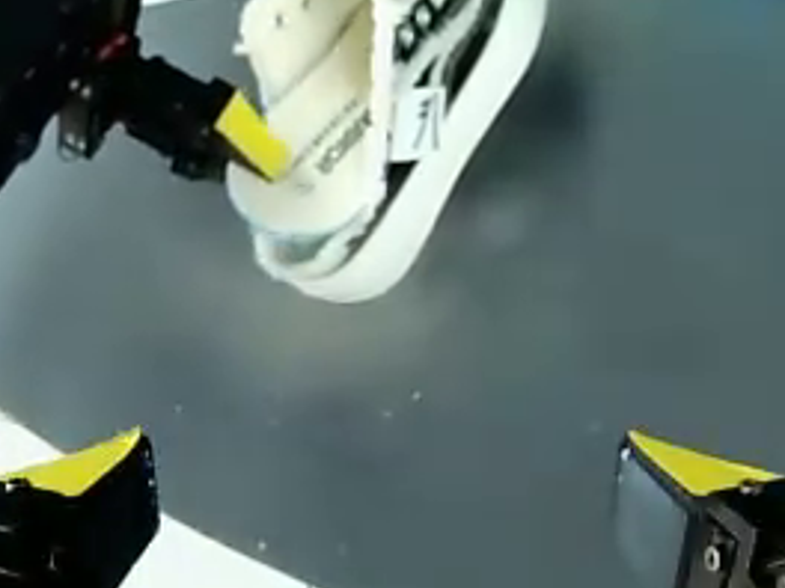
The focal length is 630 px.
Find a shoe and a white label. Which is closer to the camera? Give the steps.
Shoe: pixel (391, 43), depth ≈ 26.0 cm
White label: pixel (423, 102), depth ≈ 29.2 cm
Comparison: 26.0 < 29.2
Answer: shoe
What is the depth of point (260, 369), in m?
0.335
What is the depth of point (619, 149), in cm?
30.2
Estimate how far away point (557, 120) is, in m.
0.323
